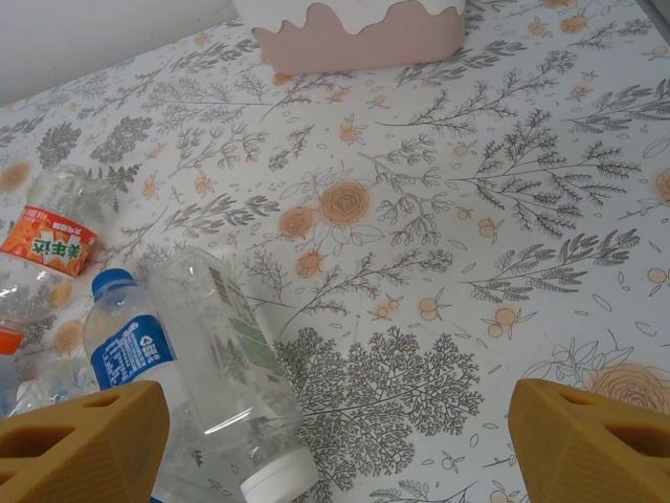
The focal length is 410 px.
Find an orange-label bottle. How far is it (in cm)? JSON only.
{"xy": [45, 238], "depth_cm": 32.3}
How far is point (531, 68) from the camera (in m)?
0.32
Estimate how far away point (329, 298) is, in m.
0.29
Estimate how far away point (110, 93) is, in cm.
46.6
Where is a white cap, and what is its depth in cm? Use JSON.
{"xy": [291, 474], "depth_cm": 21.0}
